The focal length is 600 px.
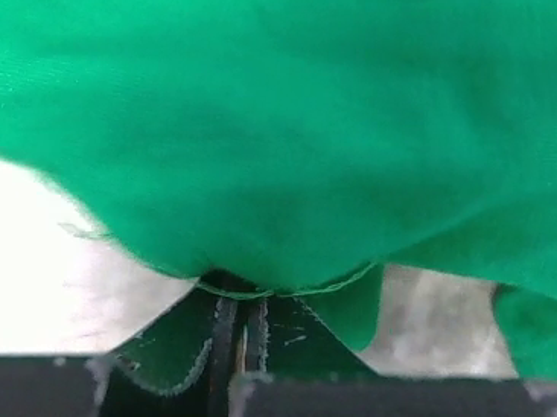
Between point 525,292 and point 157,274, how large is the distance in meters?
0.110

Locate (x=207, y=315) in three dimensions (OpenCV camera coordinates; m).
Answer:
(-0.011, 0.017, 0.097)

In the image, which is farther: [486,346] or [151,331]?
[486,346]

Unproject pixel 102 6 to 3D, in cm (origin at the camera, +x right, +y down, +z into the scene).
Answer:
(-3.8, -4.4, 12.7)

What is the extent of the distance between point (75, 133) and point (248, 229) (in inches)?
1.74

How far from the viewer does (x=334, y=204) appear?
0.139 meters

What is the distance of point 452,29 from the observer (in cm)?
13.5

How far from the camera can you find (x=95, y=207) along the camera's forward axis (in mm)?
136

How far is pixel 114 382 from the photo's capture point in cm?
3.8

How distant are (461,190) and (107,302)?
0.096 m

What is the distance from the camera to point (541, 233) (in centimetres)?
14.3

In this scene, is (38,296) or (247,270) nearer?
(247,270)

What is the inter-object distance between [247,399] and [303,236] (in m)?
0.108

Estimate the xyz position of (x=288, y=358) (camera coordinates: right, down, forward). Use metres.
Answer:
(0.001, 0.020, 0.080)

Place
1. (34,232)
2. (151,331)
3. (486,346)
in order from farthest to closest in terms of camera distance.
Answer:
(486,346), (34,232), (151,331)

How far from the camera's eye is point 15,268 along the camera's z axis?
0.506ft

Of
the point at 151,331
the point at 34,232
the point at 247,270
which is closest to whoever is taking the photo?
the point at 151,331

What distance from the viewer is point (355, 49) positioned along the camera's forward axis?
136 mm

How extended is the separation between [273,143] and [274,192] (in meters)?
0.011

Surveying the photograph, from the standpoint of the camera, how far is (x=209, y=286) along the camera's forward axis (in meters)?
0.112

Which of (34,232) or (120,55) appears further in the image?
(34,232)

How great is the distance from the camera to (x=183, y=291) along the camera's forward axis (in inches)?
6.48

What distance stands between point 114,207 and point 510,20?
100 millimetres
